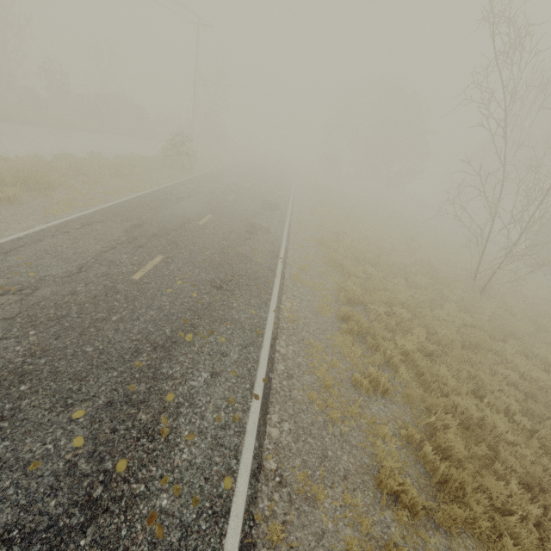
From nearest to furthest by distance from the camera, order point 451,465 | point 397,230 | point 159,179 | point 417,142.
point 451,465 < point 159,179 < point 397,230 < point 417,142

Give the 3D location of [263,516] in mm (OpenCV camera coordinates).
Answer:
(-159, 3055, 3498)

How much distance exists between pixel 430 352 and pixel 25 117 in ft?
108

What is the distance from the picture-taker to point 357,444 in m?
4.94

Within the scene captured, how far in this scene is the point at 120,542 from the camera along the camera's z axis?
2947 mm

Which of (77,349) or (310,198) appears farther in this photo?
(310,198)

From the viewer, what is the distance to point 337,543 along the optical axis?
362 cm

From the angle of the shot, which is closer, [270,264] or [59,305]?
[59,305]

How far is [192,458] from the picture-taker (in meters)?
3.86

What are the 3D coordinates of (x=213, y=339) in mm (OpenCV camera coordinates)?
(-1330, 1386, 5953)

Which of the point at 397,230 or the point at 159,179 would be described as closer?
the point at 159,179

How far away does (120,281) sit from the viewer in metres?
6.73

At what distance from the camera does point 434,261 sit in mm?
16984

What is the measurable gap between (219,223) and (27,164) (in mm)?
9285

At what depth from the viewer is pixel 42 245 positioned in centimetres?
732

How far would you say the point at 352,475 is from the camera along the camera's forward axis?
4.44 meters

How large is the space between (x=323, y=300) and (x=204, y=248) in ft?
14.7

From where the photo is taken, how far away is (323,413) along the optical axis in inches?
209

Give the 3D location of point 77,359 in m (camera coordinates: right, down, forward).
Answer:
(-3.33, 1.41, 4.62)

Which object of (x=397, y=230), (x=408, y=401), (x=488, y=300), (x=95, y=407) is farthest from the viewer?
(x=397, y=230)

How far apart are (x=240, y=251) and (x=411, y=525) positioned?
330 inches
